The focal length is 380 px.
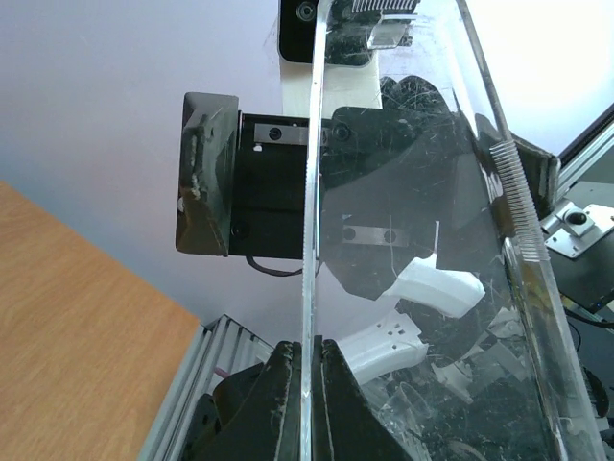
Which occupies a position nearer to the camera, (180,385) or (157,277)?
(180,385)

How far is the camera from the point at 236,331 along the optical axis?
2.431 ft

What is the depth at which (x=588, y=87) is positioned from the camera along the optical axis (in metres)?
0.643

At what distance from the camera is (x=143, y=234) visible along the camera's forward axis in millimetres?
682

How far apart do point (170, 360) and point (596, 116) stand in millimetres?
828

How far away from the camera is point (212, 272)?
0.713 meters

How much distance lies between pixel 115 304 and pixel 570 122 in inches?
32.61

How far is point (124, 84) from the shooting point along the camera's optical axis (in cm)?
60.7

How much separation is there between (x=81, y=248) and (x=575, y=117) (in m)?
0.882

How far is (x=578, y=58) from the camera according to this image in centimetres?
62.7

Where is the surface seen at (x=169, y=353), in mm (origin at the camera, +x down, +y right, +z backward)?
(194, -207, -576)

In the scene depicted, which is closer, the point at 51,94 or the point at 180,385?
the point at 180,385

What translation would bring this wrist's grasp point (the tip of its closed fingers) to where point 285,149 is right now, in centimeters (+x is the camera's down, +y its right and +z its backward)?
(-7.0, -0.9, -8.0)

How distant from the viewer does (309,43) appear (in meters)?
0.175

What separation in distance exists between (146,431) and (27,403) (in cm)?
13.3

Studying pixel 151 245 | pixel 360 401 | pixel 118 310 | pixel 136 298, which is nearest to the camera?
pixel 360 401

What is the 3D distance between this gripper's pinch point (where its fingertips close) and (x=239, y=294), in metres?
0.659

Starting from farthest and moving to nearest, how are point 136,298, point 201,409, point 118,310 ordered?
point 136,298 > point 118,310 > point 201,409

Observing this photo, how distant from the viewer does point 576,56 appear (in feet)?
2.055

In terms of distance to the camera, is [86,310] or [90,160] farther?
[90,160]

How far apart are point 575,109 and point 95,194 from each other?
858mm

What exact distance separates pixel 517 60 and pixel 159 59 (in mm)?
593

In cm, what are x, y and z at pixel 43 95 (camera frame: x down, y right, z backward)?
(-21.7, -42.7, -61.0)

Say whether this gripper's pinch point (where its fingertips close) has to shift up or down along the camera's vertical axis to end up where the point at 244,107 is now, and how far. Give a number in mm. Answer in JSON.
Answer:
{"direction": "up", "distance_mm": 233}

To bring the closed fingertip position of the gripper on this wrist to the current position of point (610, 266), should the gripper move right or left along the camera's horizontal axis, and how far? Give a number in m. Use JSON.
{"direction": "right", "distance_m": 0.465}

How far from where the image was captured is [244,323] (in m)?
0.760

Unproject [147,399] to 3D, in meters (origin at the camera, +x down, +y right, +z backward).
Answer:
(0.224, -0.205, -0.488)
